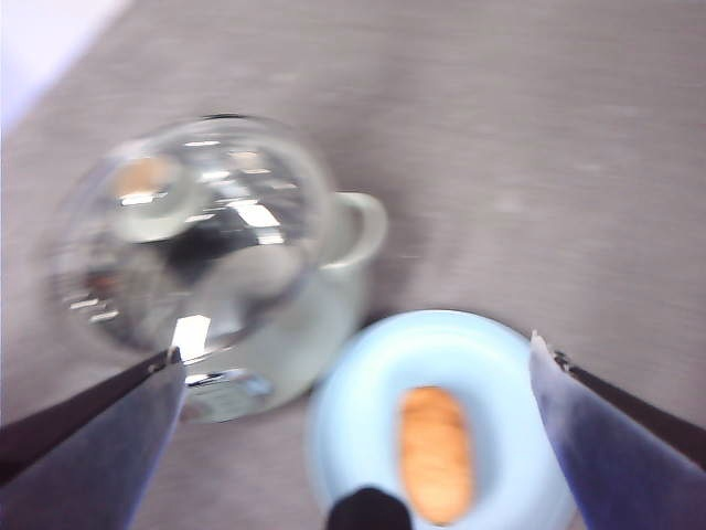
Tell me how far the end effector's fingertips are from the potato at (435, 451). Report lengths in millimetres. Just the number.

54

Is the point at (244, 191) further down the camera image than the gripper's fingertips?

no

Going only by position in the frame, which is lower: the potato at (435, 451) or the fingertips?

the potato at (435, 451)

